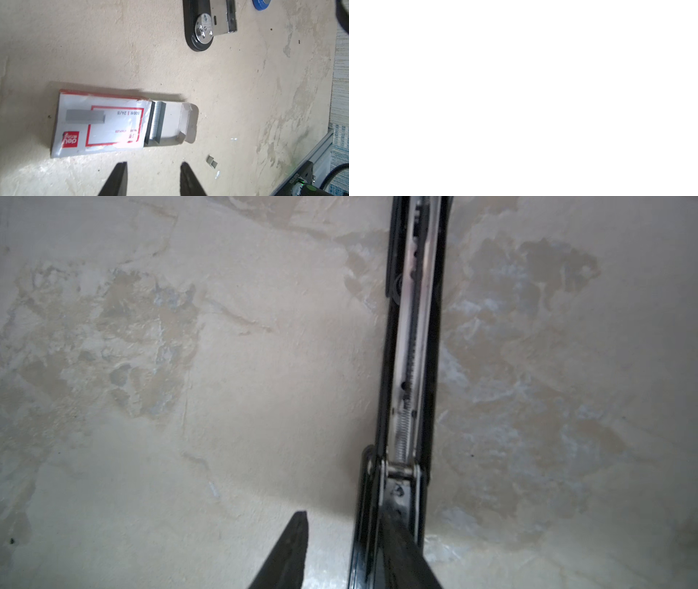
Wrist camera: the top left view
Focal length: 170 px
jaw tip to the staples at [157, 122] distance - 0.069 m
